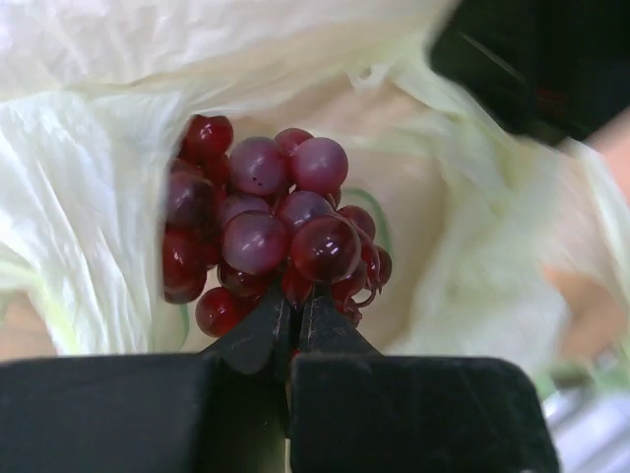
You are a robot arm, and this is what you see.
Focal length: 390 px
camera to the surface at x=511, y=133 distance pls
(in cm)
13.8 cm
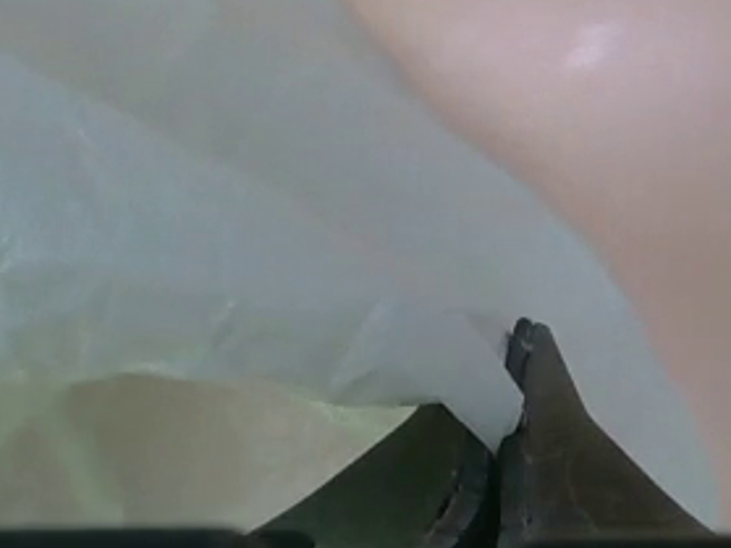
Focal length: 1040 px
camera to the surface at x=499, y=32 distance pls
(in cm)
20.7 cm
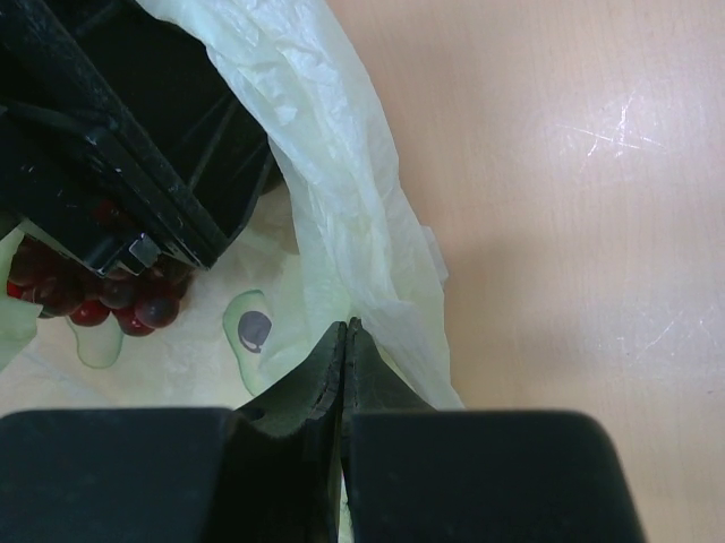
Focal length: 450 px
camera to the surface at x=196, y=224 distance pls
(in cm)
12.8 cm
